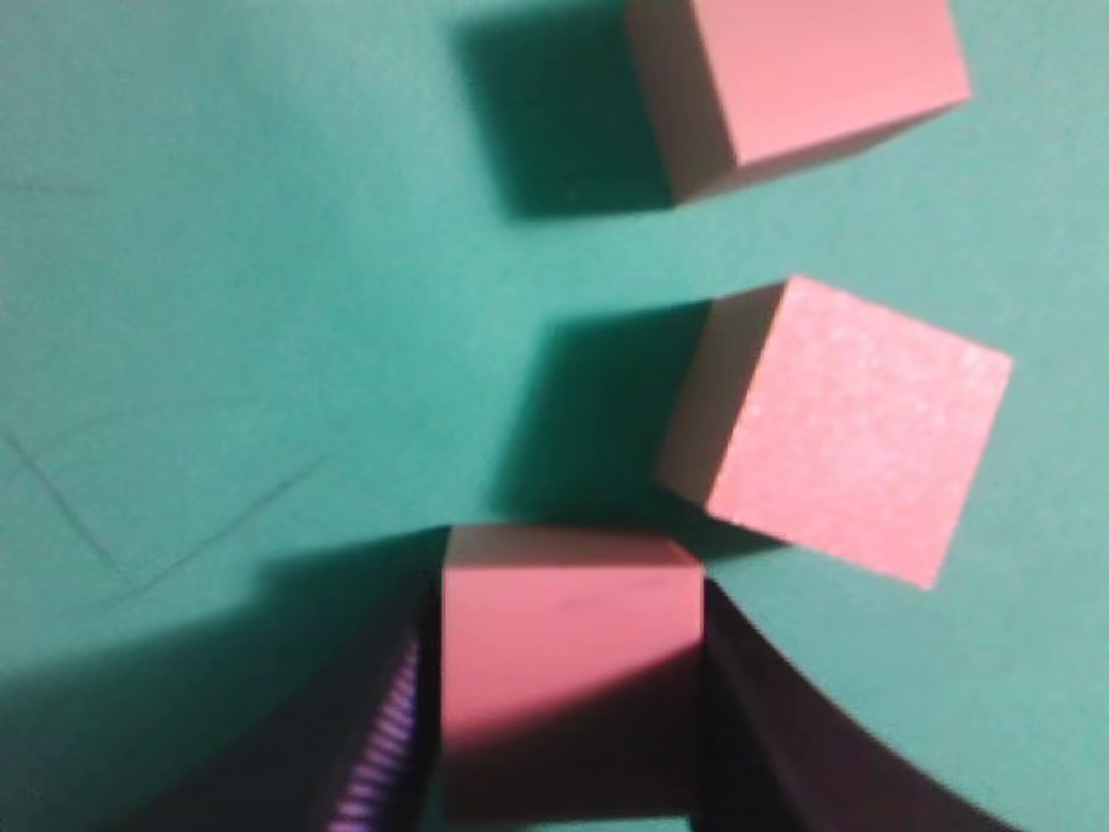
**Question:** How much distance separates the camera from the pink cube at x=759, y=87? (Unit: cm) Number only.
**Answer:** 10.2

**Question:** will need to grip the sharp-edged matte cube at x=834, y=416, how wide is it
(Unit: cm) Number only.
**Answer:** 4.1

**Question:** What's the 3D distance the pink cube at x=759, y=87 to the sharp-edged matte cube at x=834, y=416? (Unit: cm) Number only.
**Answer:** 4.1

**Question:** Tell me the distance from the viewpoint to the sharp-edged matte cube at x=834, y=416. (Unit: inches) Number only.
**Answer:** 4.1

